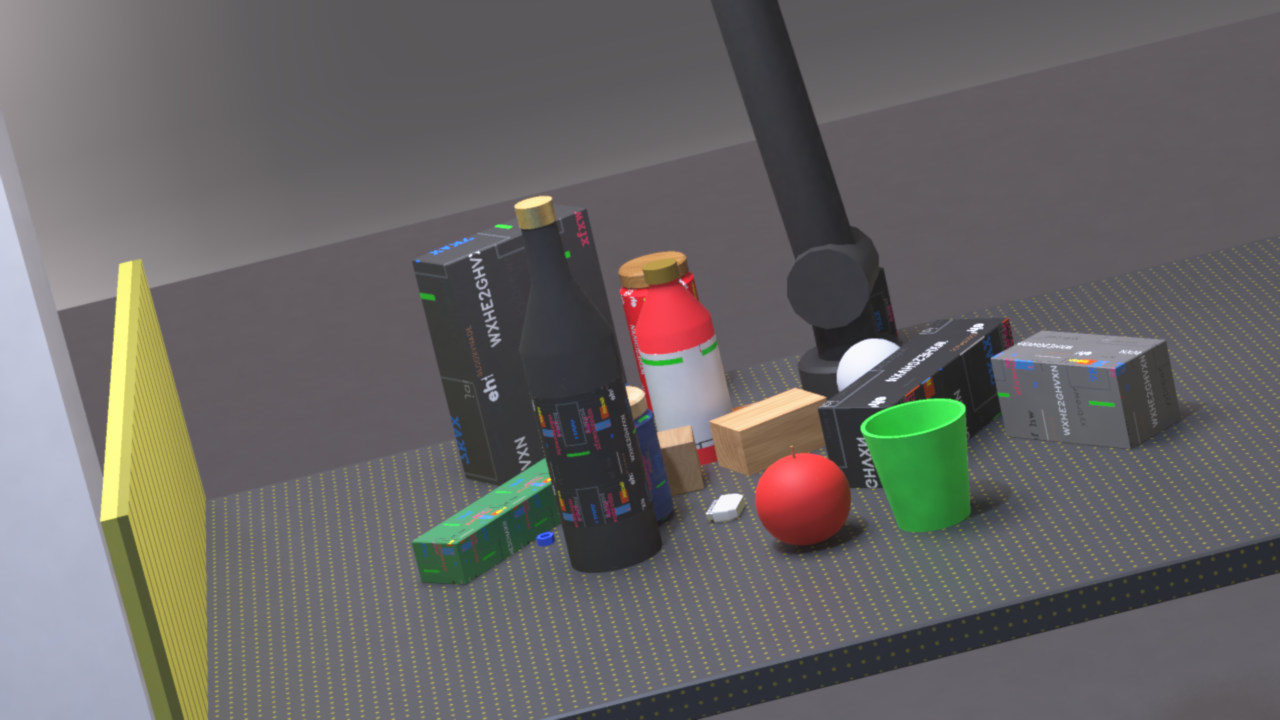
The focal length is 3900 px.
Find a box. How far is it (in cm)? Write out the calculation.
Position in the image: (1086, 389)
Edges: (996, 383), (1176, 396)
Span in pixels = sqrt((1176 - 996)^2 + (396 - 383)^2) = 180 px
Real span: about 14.9 cm
Distance from the camera = focal length * real span / span in pixels = 3900 * 14.9 / 180 = 322.8 cm
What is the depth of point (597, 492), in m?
3.10
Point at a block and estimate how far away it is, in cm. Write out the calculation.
Position in the image: (768, 431)
Edges: (716, 453), (818, 413)
Span in pixels = sqrt((818 - 716)^2 + (453 - 413)^2) = 110 px
Real span: about 9.3 cm
Distance from the camera = focal length * real span / span in pixels = 3900 * 9.3 / 110 = 329.7 cm
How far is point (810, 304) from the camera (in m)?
3.38
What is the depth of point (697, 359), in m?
3.31
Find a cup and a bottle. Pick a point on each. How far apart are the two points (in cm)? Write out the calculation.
Cup: pixel (922, 462), depth: about 302.2 cm
Bottle: pixel (681, 358), depth: about 330.3 cm
Offset in the image plane: about 20.0 cm
Depth offset = 330.3 - 302.2 = 28.1 cm
Total distance = sqrt(offset in the image plane^2 + depth offset^2) = sqrt(20.0^2 + 28.1^2) = 34.5 cm
